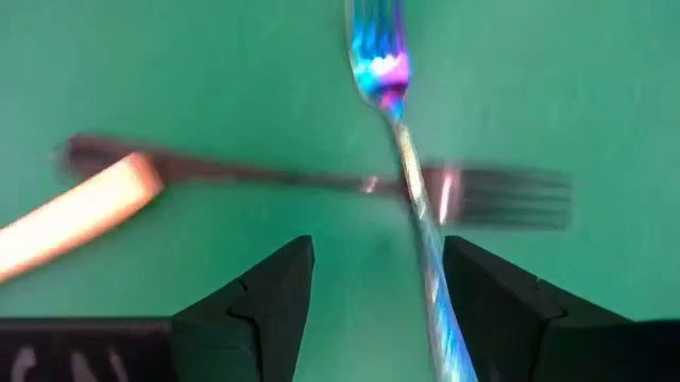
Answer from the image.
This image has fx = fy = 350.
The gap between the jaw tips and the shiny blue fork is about 10 cm.
